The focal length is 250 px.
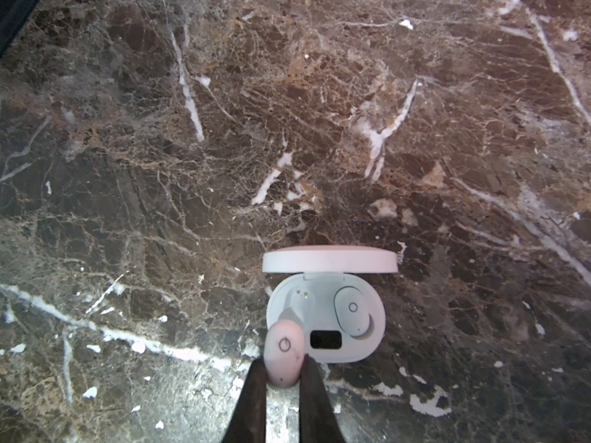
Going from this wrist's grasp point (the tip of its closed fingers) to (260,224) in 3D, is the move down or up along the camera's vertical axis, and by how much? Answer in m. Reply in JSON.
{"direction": "up", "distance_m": 0.051}

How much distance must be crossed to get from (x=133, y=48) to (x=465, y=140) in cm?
23.5

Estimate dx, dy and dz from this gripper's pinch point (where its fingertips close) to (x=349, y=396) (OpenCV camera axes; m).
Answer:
(0.037, 0.036, 0.043)

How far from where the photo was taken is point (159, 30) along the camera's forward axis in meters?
0.180

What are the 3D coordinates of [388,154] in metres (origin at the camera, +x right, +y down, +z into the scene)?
(0.057, -0.039, 0.161)

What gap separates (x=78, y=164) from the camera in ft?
0.530

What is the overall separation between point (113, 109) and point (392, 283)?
0.214 m

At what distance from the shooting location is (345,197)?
156 millimetres

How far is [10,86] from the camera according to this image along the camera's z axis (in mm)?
174

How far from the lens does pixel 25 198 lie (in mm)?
158

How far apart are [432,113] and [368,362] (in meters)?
0.147

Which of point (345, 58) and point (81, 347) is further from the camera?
point (345, 58)

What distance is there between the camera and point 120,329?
0.142 m

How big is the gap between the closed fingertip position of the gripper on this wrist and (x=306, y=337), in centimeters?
3.4

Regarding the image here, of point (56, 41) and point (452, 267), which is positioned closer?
point (452, 267)

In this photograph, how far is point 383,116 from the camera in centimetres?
16.6

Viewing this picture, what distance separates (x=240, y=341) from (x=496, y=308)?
144 millimetres

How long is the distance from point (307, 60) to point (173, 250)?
148 mm

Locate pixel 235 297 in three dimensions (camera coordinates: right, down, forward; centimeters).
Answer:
(-3.6, 4.3, 14.5)

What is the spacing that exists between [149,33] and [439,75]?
0.205 m

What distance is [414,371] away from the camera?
0.452ft

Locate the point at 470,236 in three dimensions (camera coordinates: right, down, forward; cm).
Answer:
(10.0, 0.9, 15.1)

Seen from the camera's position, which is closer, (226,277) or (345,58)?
(226,277)

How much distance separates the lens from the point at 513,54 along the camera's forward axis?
0.567 feet

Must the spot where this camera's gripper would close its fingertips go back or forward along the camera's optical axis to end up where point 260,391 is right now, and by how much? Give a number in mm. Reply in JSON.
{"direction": "back", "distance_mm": 20}
